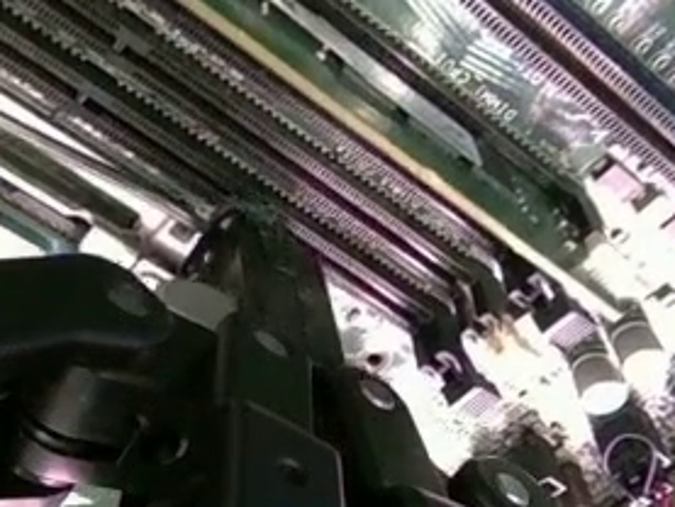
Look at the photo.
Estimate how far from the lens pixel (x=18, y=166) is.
15.1 cm

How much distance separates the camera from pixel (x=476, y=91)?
15.5 cm

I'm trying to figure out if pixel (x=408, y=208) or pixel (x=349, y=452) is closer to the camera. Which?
pixel (x=349, y=452)

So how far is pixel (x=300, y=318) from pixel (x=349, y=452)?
3.0 cm

